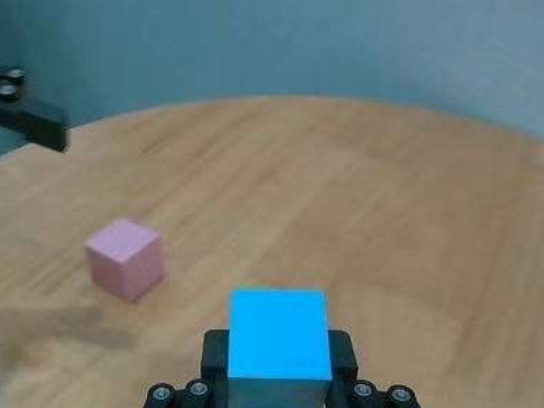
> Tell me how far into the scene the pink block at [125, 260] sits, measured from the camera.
Somewhere near 29.6 centimeters.
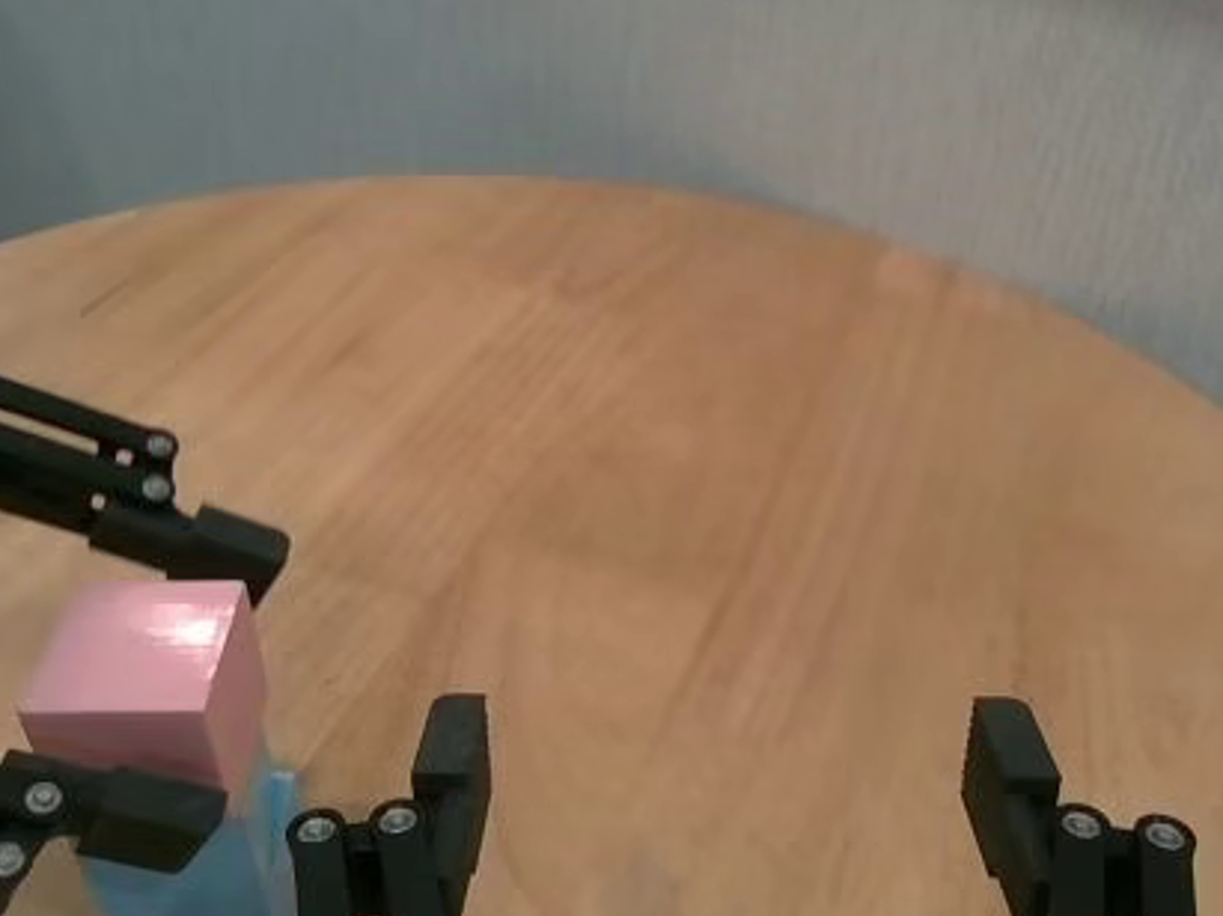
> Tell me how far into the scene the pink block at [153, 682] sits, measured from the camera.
Somewhere near 19.3 centimeters.
